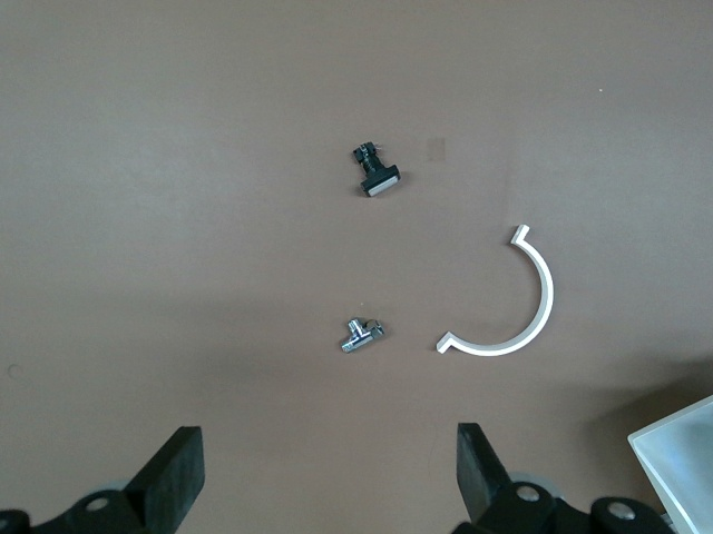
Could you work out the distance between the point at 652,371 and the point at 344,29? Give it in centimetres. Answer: 59.7
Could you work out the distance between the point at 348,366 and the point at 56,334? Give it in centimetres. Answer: 42.7
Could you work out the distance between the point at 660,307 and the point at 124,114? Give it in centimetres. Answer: 75.6
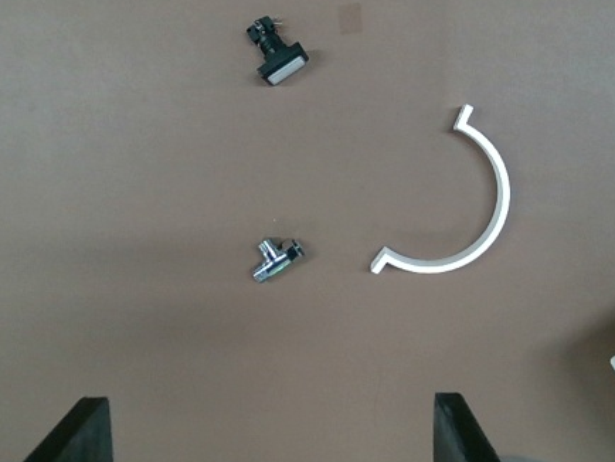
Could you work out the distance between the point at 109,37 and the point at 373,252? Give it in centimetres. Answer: 36.4
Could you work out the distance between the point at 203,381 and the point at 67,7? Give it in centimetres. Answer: 43.6
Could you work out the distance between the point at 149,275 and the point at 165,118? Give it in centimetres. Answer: 17.5
